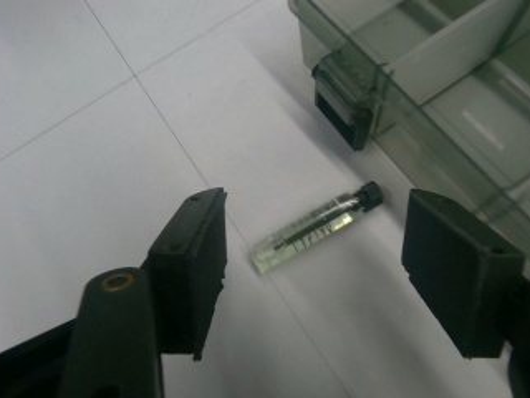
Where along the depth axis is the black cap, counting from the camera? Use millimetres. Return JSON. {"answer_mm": 128}
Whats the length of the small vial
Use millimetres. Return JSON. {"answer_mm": 53}
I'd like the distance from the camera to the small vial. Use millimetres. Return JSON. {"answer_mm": 130}
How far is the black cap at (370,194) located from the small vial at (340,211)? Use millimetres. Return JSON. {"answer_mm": 12}
